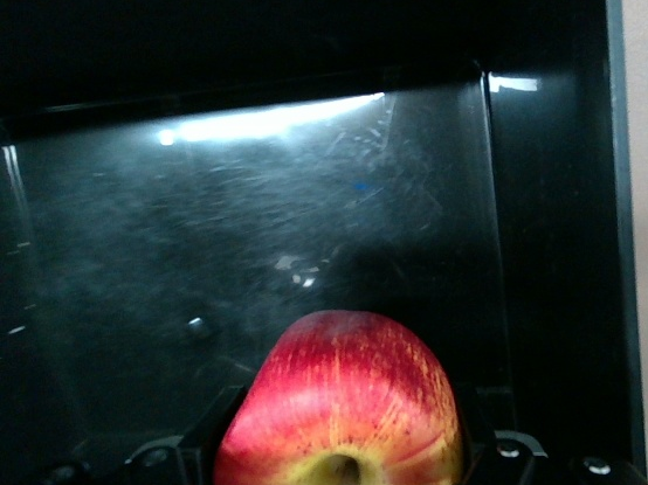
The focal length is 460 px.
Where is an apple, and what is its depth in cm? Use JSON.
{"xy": [344, 420], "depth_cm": 11.4}
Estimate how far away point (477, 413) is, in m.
0.132
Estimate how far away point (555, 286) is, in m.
0.164
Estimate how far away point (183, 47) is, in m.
0.161
